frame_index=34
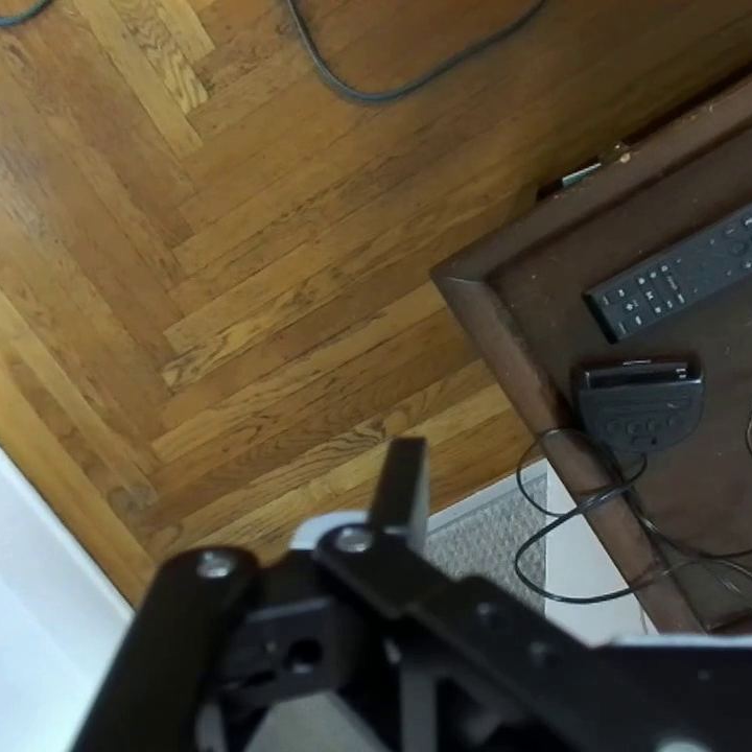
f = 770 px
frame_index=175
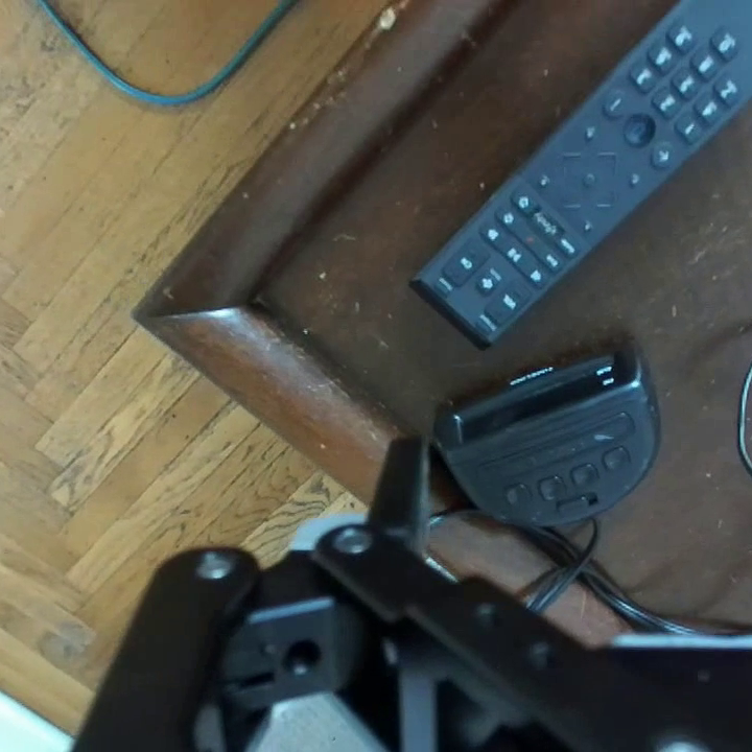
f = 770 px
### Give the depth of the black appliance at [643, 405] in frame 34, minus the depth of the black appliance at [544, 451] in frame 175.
23.6cm

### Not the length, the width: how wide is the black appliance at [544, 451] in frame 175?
roughly 9.2cm

